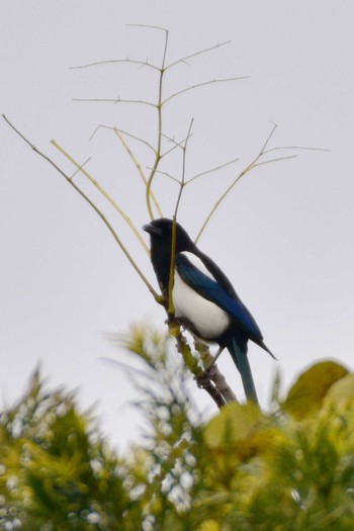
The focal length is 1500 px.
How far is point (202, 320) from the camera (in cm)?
218.8
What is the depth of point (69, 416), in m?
0.954
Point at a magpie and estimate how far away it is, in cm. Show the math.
Location: (203, 296)
Opposite edges: (151, 222), (256, 402)
Size in the image = sqrt((256 - 151)**2 + (402 - 222)**2) = 208 px
Real size ~ 31.0 cm
Distance from the camera = focal length * real size / size in the image = 1500 * 31.0 / 208 = 223.6 cm
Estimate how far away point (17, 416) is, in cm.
97.1
